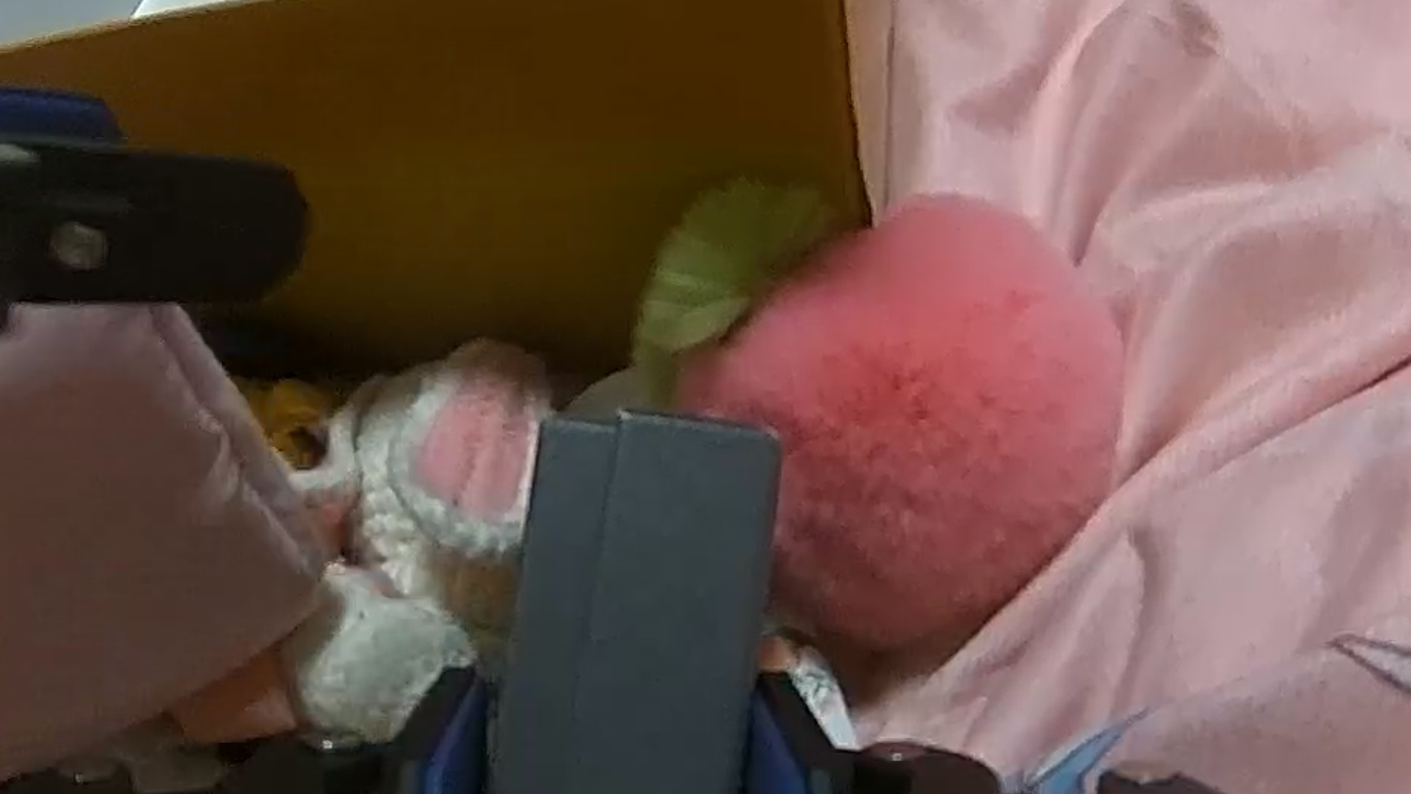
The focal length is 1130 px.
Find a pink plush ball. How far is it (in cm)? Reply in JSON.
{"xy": [924, 443], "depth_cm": 18.0}
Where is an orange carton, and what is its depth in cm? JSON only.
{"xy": [486, 141], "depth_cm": 20.4}
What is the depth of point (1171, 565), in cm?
15.6
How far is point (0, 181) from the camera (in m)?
0.094
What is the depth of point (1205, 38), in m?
0.240
